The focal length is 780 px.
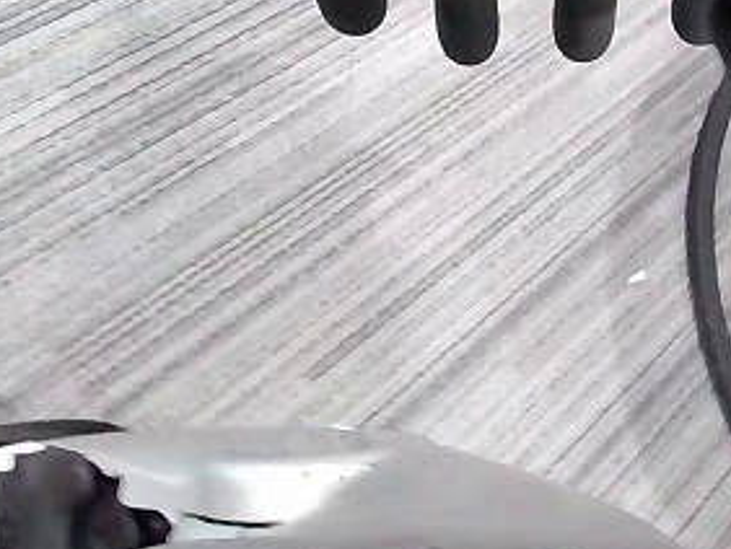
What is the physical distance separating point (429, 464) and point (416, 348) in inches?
13.49

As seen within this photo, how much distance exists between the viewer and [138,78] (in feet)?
2.069

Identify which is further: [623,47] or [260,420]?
[623,47]

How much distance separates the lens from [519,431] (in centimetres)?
60.6

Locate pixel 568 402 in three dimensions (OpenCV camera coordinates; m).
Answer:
(0.163, 0.104, 0.617)

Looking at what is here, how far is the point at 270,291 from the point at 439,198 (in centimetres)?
15.2

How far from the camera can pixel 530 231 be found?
65.0cm

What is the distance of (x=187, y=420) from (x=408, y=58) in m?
0.335

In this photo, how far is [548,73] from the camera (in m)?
0.691

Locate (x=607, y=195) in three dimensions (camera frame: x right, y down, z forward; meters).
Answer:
(0.215, -0.070, 0.670)

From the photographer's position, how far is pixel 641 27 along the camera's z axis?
718 millimetres

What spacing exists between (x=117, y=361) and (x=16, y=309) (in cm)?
7.0

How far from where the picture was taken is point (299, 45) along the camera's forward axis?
659mm

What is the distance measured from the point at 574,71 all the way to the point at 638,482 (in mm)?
370

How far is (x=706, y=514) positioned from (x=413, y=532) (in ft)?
1.751

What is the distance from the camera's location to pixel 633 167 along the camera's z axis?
2.233ft

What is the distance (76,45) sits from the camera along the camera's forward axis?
0.630 meters

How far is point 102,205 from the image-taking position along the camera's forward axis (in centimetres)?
60.5

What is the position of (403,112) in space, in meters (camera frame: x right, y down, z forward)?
(0.032, -0.135, 0.659)
